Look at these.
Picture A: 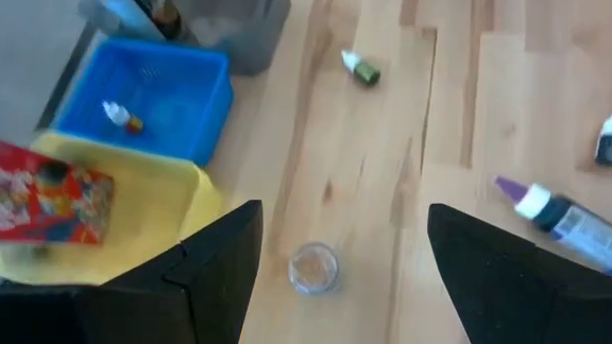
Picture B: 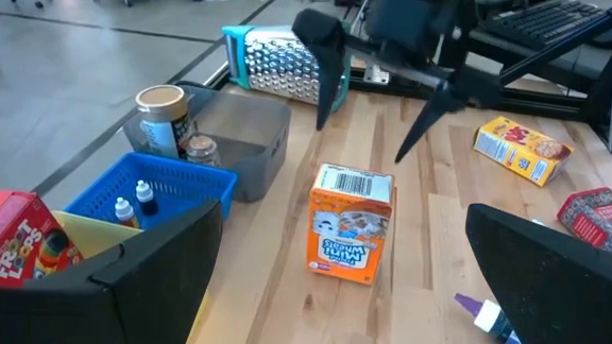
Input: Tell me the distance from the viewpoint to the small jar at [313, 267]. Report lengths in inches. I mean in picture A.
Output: roughly 10.1 in
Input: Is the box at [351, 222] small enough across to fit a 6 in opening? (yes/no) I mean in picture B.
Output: yes
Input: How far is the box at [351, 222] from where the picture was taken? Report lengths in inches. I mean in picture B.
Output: roughly 12.3 in
